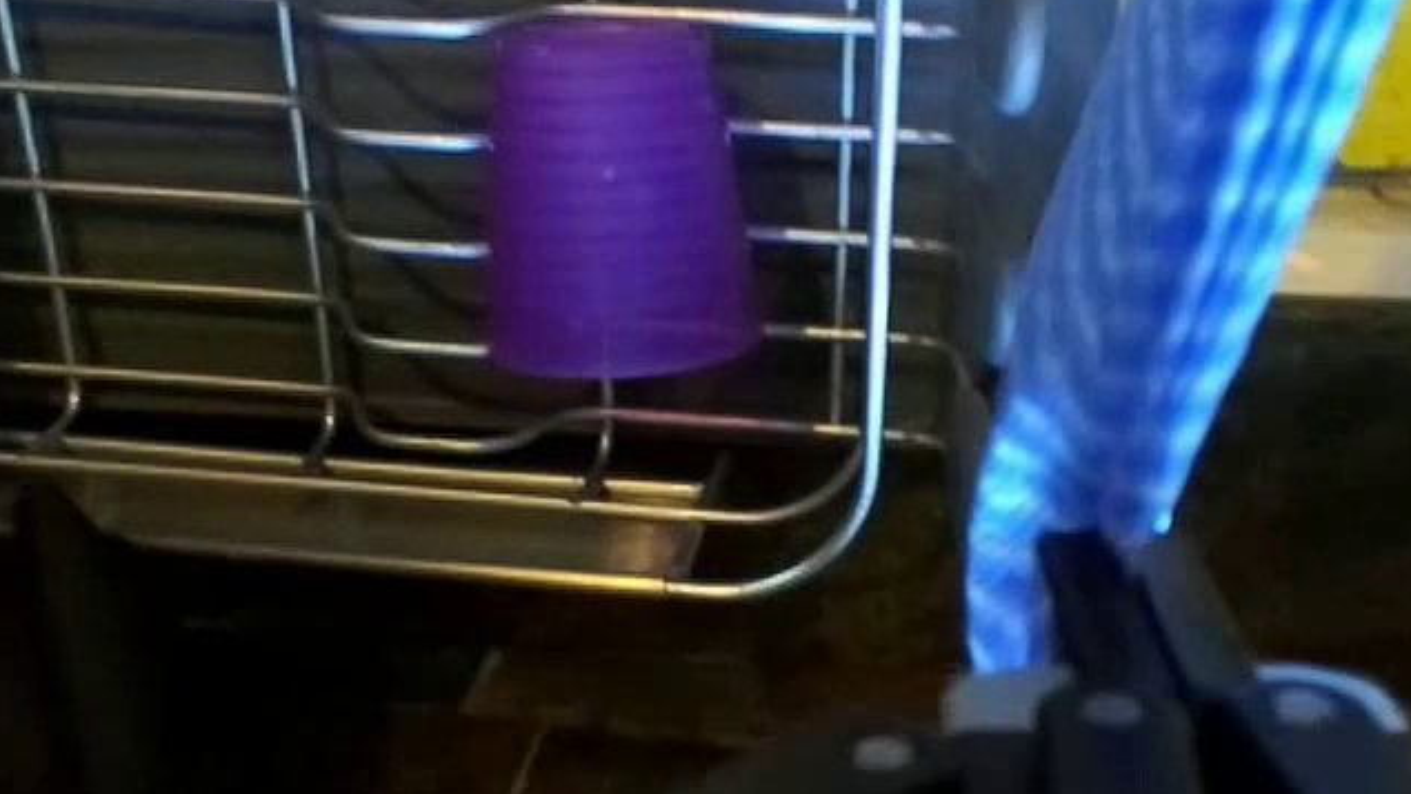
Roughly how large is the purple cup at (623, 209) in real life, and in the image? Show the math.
Real span ≈ 8.9 cm
Opposite edges: (623, 21), (623, 376)
Span in the image = 376 - 21 = 355 px
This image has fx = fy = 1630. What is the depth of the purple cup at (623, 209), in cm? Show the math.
Depth = focal length × real span / span in the image = 1630 × 8.9 / 355 = 40.9 cm
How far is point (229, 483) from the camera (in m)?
0.498
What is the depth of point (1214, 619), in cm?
14.8
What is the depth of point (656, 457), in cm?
51.5
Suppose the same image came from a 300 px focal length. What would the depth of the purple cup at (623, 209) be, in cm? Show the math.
Depth = focal length × real span / span in the image = 300 × 8.9 / 355 = 7.5 cm
